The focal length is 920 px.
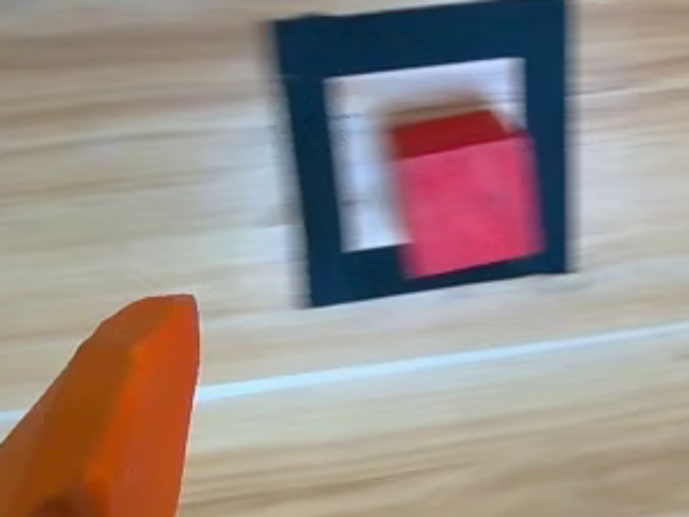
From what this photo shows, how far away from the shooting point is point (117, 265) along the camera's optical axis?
0.326 meters

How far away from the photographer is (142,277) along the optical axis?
32.8 cm

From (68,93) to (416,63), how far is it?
114mm

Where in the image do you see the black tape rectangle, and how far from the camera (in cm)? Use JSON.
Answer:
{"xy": [307, 161], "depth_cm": 31.6}

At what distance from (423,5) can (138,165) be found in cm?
10.9

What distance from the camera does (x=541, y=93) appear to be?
312 millimetres

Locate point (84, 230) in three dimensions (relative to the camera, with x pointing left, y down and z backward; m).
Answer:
(0.089, -0.009, -0.320)

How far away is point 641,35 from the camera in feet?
1.007

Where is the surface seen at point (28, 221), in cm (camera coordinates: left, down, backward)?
(10.7, -1.3, -31.8)

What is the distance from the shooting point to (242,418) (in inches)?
13.84

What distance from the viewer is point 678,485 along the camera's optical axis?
378 millimetres

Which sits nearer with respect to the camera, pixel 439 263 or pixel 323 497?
pixel 439 263

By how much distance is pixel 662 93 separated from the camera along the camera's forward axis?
31.4 cm

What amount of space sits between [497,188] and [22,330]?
6.91 inches

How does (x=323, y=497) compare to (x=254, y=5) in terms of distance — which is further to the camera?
(x=323, y=497)

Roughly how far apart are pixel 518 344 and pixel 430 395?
40 mm

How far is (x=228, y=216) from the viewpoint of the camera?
32.2 cm

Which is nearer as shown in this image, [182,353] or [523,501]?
[182,353]

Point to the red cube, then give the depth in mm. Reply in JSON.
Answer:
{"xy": [465, 195], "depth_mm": 288}
